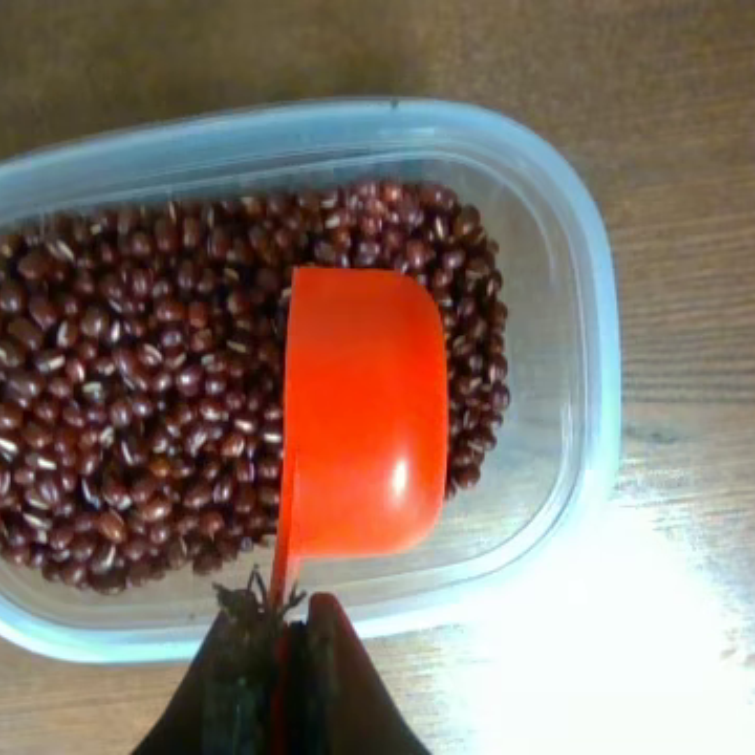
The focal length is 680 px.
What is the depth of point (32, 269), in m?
0.152
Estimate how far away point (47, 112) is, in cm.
20.5
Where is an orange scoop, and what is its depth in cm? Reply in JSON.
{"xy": [368, 380], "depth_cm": 12.6}
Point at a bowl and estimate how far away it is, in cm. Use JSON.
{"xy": [307, 145], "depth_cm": 14.1}
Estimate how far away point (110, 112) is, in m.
0.205
